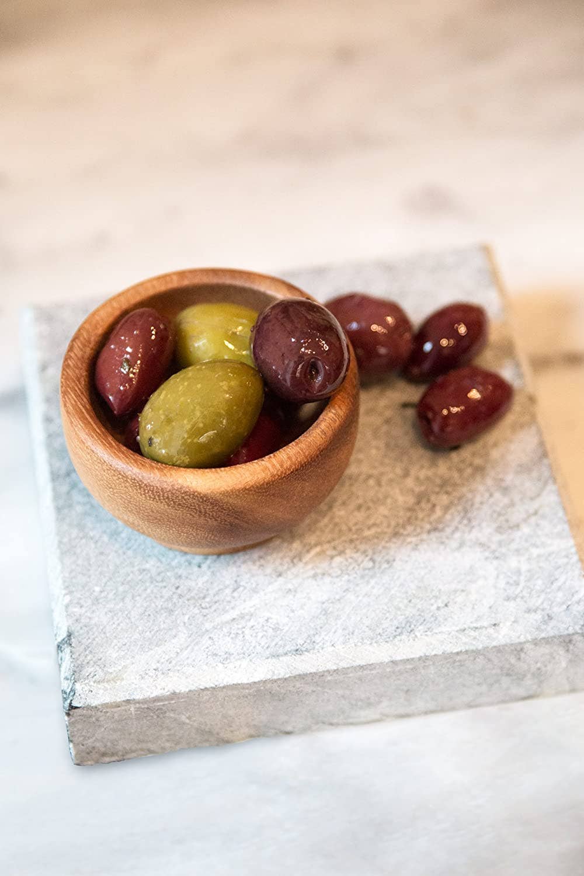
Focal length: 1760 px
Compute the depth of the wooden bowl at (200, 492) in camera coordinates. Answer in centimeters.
About 36 centimeters from the camera.
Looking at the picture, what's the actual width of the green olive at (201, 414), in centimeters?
I'd estimate 2 centimeters.
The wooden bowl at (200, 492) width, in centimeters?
Just about 6 centimeters.
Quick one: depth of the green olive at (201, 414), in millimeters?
The camera is 361 millimeters from the green olive at (201, 414).
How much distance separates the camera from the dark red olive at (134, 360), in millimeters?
It's roughly 374 millimeters from the lens.
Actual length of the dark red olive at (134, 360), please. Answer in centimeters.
2 centimeters end to end.
